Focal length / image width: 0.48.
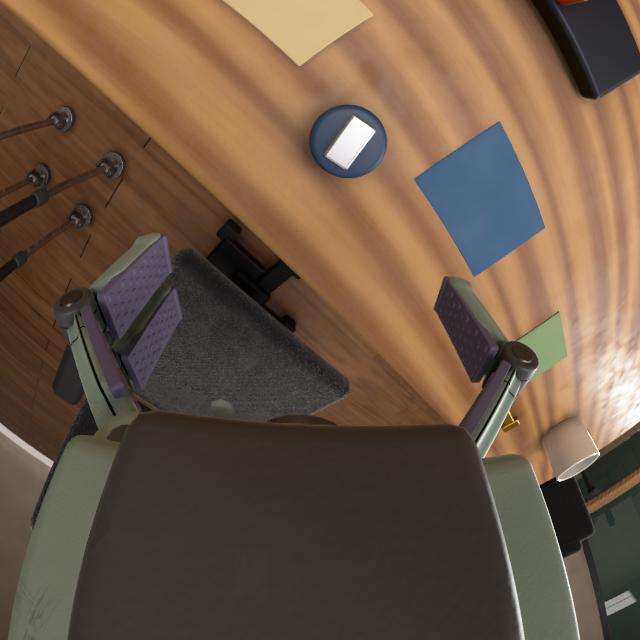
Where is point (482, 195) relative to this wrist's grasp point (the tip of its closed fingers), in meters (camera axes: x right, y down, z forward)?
(0.124, -0.075, 0.059)

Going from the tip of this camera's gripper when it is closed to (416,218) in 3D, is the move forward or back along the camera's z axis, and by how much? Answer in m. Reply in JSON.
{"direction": "forward", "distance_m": 0.074}

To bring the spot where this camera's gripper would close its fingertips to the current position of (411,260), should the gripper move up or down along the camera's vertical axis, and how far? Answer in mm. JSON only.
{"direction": "up", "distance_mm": 30}

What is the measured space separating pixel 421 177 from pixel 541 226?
0.118 m

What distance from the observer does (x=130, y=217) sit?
90.5 centimetres

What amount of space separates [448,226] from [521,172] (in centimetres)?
7.5

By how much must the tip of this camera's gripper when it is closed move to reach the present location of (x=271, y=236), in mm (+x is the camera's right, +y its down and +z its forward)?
(-29, -44, 82)

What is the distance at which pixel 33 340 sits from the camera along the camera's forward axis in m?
1.261

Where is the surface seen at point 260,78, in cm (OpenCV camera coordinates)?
(-3.7, -14.8, 14.6)

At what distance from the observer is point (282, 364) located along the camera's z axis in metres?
0.659

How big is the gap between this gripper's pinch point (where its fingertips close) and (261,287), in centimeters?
90.6

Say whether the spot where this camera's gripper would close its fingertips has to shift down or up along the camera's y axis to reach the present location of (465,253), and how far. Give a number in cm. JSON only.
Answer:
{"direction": "up", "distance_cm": 3.6}

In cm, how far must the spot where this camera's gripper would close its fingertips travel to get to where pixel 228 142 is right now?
12.0

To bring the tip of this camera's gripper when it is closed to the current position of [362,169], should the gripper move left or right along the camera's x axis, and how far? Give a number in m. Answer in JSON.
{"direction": "right", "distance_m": 0.030}

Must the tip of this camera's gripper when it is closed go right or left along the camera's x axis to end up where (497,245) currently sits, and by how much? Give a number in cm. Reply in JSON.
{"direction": "right", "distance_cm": 14.9}

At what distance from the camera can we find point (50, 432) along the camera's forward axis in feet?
6.429

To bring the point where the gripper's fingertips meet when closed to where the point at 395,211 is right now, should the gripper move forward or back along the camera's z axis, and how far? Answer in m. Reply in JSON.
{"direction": "forward", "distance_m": 0.071}

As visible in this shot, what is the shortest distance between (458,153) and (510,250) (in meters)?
0.095

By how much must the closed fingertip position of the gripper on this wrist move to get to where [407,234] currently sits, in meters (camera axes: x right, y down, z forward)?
(0.070, -0.046, 0.081)

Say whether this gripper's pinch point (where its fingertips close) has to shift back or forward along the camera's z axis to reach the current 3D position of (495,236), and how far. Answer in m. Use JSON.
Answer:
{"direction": "forward", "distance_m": 0.078}
